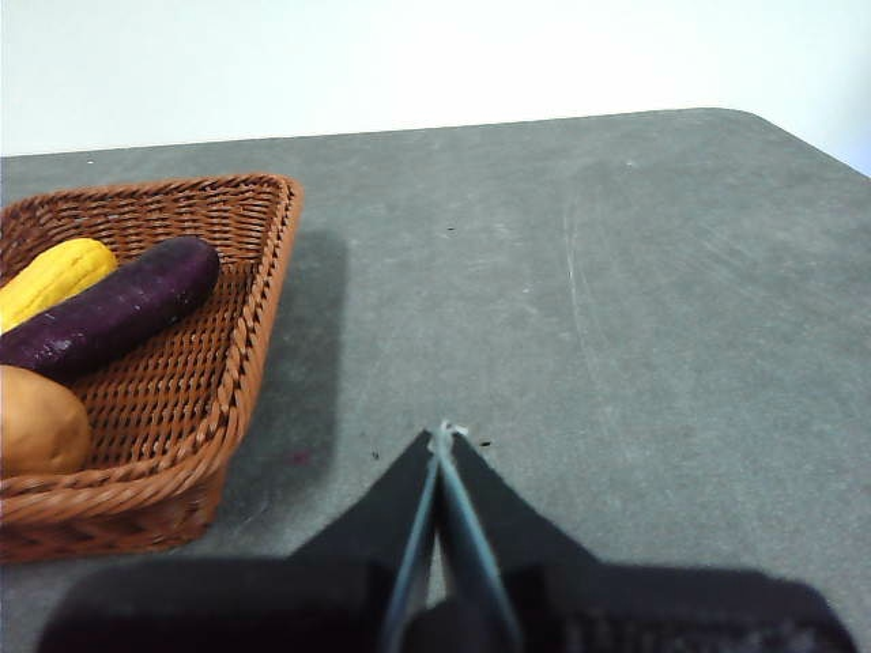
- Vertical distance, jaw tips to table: 119mm
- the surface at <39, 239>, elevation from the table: 45mm
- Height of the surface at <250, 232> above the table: 33mm
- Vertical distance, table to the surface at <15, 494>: 66mm
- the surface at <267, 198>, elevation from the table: 55mm
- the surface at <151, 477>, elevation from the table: 65mm
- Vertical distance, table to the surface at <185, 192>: 62mm
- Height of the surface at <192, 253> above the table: 52mm
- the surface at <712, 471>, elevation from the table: 0mm
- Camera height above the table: 216mm
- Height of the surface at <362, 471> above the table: 0mm
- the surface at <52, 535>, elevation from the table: 30mm
